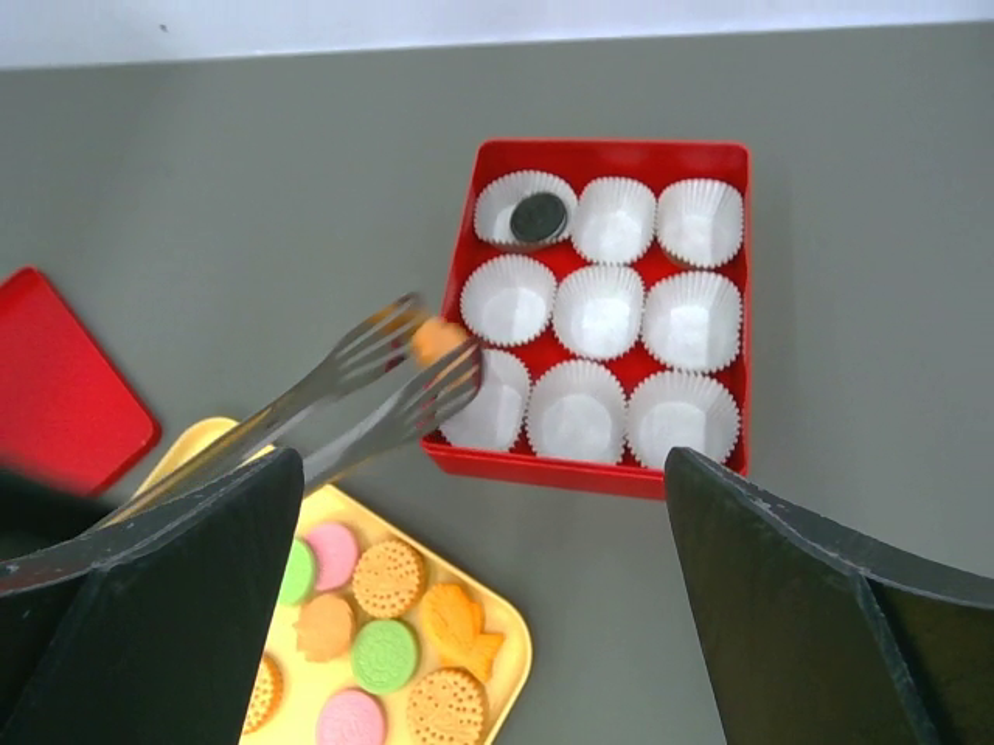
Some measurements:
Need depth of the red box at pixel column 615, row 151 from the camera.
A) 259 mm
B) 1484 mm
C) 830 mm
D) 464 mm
D) 464 mm
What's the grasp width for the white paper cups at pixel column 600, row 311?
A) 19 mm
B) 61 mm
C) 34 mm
B) 61 mm
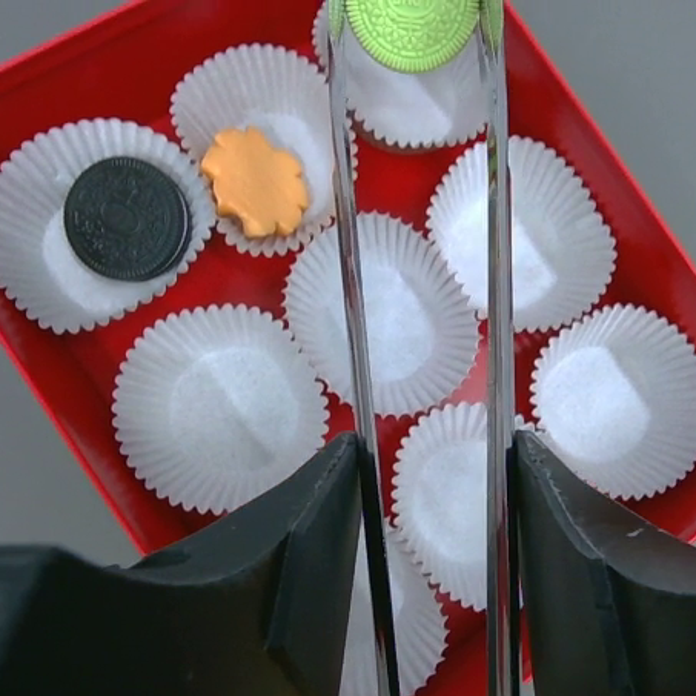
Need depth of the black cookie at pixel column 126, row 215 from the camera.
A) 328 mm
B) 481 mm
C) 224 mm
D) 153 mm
C) 224 mm
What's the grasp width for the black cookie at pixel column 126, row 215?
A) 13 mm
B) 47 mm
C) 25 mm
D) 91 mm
B) 47 mm
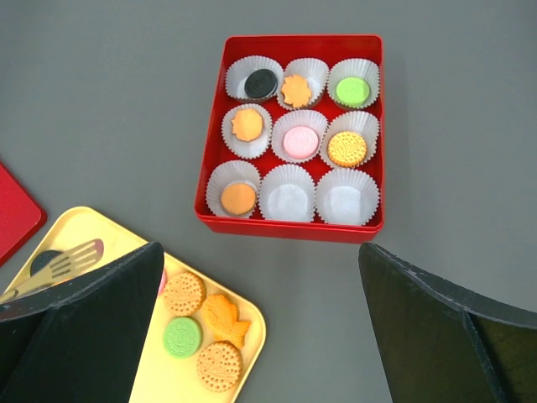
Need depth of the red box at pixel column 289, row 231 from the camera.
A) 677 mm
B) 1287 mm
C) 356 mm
C) 356 mm
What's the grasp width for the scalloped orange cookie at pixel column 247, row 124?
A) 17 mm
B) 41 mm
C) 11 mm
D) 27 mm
B) 41 mm
